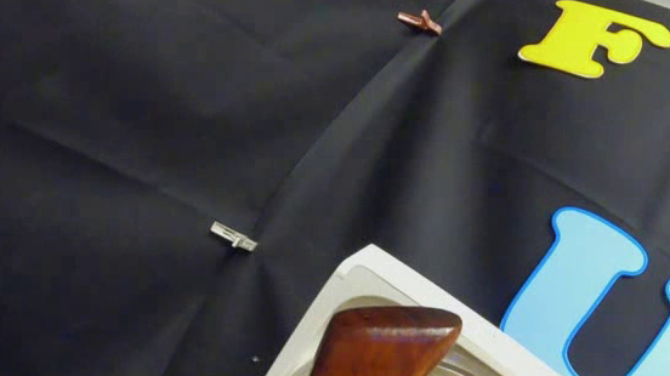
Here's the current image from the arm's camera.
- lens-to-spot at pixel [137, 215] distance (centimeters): 81.1
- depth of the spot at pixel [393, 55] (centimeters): 87.0
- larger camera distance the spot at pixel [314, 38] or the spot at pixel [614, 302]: spot at pixel [314, 38]
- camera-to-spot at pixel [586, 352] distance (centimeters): 42.5
